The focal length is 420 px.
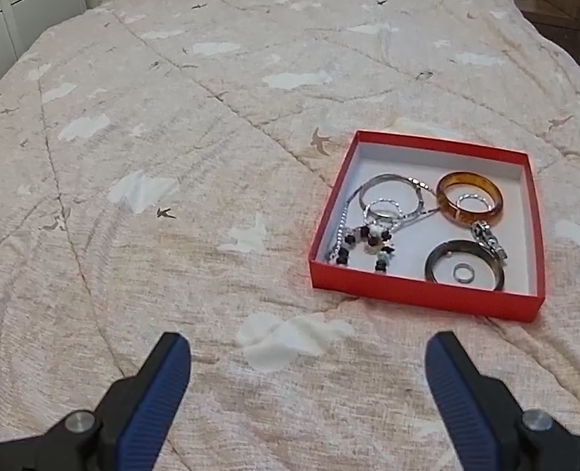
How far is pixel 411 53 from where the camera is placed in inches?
29.29

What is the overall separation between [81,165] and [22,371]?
32.3 centimetres

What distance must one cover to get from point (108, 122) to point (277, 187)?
0.362 m

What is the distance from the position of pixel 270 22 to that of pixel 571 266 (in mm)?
884

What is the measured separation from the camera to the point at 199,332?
1.142 feet

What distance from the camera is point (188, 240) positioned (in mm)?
420

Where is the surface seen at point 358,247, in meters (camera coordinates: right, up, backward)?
(0.066, -0.011, -0.401)

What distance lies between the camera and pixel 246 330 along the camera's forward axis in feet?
1.126

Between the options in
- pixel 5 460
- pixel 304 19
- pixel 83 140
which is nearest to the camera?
pixel 5 460

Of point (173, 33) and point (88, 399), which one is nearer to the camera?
point (88, 399)

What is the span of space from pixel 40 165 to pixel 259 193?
0.382 m

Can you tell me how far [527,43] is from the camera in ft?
2.305

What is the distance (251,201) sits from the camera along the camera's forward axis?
45.4 cm

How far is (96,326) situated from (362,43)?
72.7 cm

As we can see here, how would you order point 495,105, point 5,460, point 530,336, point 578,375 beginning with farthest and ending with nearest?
point 495,105
point 530,336
point 578,375
point 5,460

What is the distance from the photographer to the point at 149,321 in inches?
14.25

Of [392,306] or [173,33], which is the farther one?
[173,33]

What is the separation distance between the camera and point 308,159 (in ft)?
1.638

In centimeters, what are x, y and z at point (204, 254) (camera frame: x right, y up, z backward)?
(-8.5, -1.9, -40.8)

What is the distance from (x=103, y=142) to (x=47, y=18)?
1.480m

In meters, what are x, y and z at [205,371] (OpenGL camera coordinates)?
(-0.068, -0.109, -0.320)

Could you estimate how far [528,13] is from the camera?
4.371 ft
